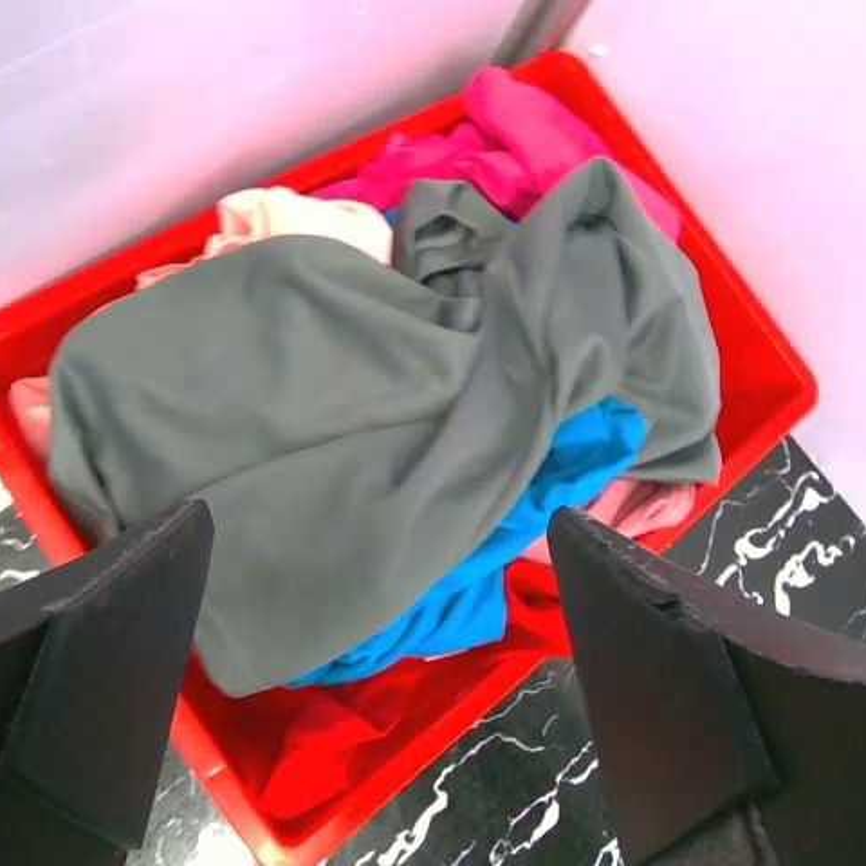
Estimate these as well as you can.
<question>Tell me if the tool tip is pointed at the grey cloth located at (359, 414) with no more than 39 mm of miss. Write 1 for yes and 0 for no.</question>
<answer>0</answer>
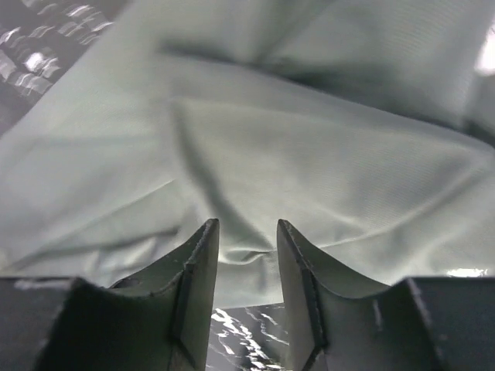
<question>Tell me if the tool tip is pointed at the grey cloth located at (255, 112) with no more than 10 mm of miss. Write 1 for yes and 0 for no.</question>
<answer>0</answer>
